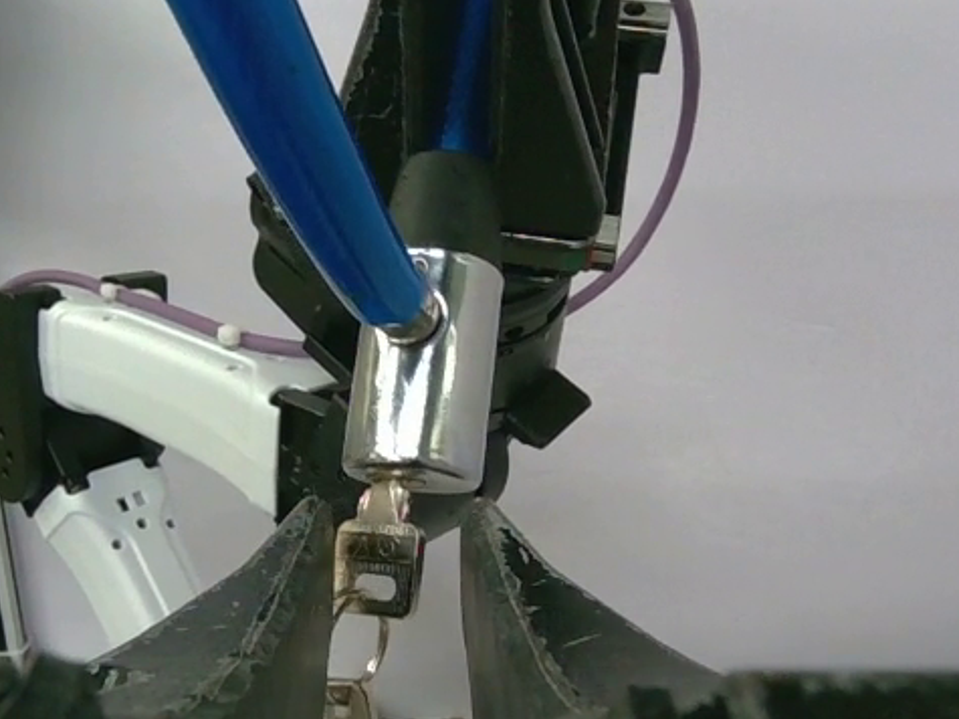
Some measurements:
Checking: how far is the small key at (382, 542) from my camera right now? Tell me briefly.
5.5 in, roughly.
